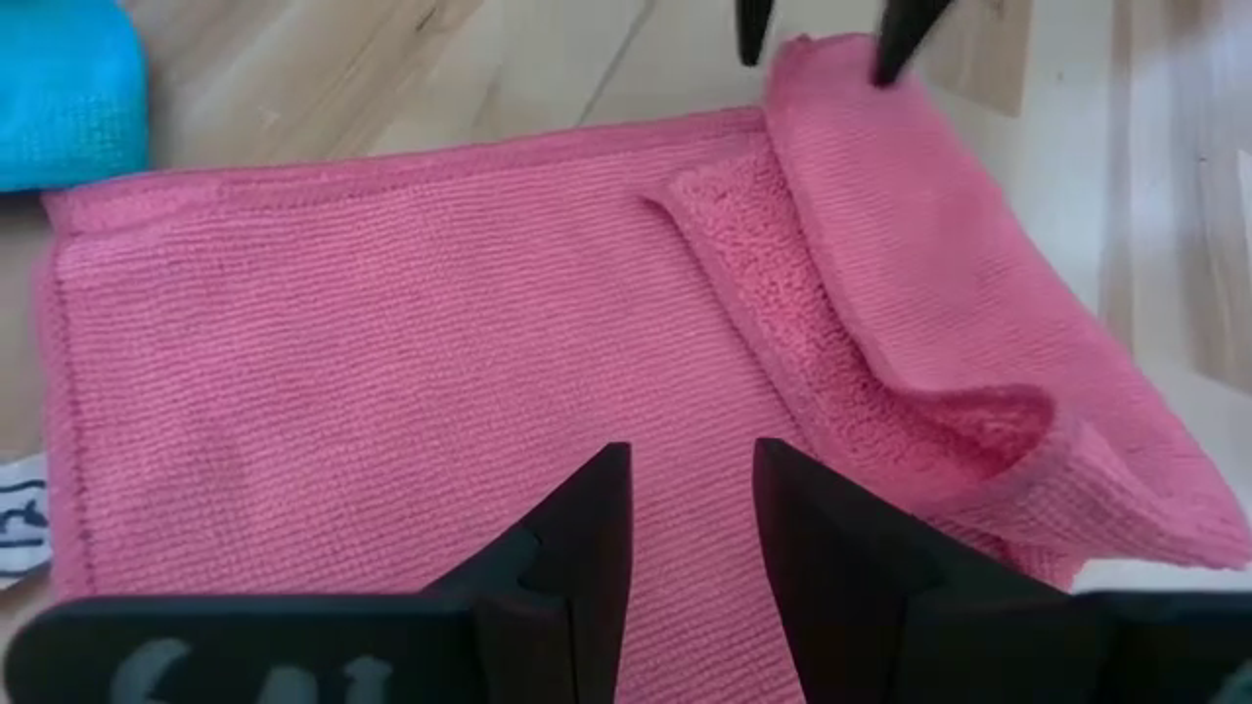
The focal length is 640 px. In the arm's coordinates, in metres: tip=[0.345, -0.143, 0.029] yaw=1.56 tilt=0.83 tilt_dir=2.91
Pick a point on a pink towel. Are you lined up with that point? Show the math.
Pink towel: pixel (349, 335)
Spot straight below the gripper: (641, 511)
Error right in the picture ≈ -0.067 m
Error up in the picture ≈ 0.035 m
Picture right, in the arm's axes = (cos(yaw), sin(yaw)) = (cos(1.56), sin(1.56)) = (0.011, 1.000)
Picture up, in the arm's axes = (-sin(yaw), cos(yaw)) = (-1.000, 0.011)
Move = error right * picture right + error up * picture up = -0.067 * (0.011, 1.000) + 0.035 * (-1.000, 0.011) = (-0.036, -0.067) m
Target = tip + move = (0.345, -0.143) + (-0.036, -0.067) = (0.309, -0.210) m
Length of the move = sqrt((-0.036)^2 + (-0.067)^2) = 0.076 m
Lined up (within 0.02 m)? 0.076 >= 0.02, so no
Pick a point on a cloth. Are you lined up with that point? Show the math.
Cloth: pixel (71, 51)
Spot straight below the gripper: (641, 511)
Error right in the picture ≈ -0.140 m
Error up in the picture ≈ 0.098 m
Picture right, in the arm's axes = (cos(yaw), sin(yaw)) = (cos(1.56), sin(1.56)) = (0.011, 1.000)
Picture up, in the arm's axes = (-sin(yaw), cos(yaw)) = (-1.000, 0.011)
Move = error right * picture right + error up * picture up = -0.140 * (0.011, 1.000) + 0.098 * (-1.000, 0.011) = (-0.100, -0.139) m
Target = tip + move = (0.345, -0.143) + (-0.100, -0.139) = (0.245, -0.282) m
Length of the move = sqrt((-0.100)^2 + (-0.139)^2) = 0.171 m
Lined up (within 0.02 m)? 0.171 >= 0.02, so no
